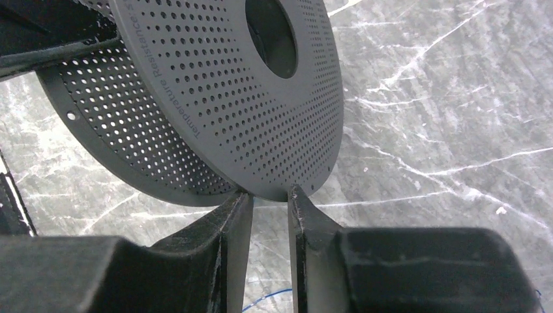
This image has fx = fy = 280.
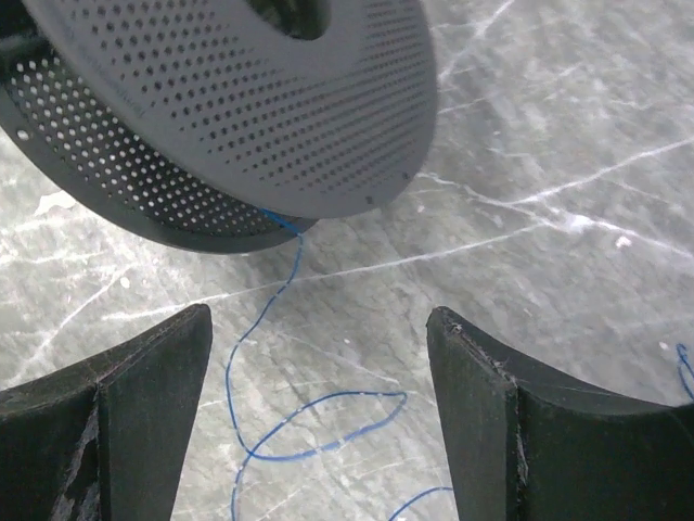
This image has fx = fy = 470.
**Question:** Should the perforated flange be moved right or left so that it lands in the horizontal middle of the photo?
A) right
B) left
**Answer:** A) right

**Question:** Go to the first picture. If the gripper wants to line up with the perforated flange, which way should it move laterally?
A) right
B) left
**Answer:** B) left

